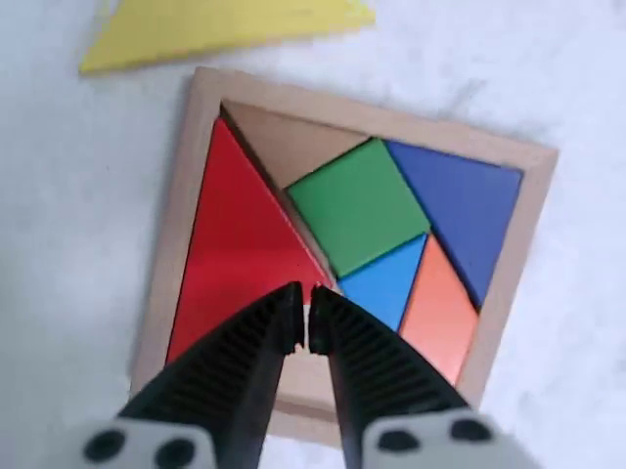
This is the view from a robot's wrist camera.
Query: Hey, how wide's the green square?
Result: about 33 mm
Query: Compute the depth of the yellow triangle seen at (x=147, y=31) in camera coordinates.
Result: about 135 mm
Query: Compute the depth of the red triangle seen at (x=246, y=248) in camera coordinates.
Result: about 146 mm
